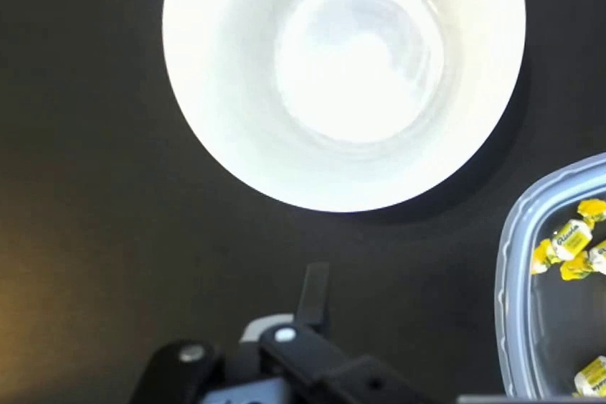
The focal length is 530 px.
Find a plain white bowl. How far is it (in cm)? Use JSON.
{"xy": [344, 74], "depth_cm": 30.2}
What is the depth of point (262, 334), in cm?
11.7
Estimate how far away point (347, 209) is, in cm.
25.2
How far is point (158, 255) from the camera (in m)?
0.336
